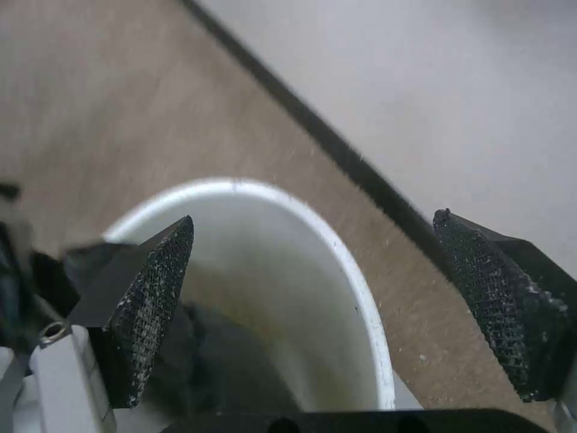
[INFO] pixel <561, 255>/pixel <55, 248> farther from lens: Pixel <55, 248>.
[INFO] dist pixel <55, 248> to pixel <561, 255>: 835 millimetres.
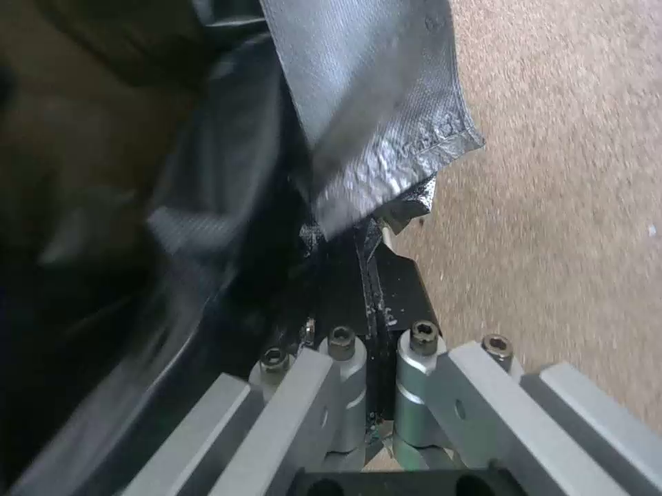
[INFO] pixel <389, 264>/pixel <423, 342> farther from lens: Pixel <389, 264>.
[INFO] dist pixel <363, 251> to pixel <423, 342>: 41 millimetres.
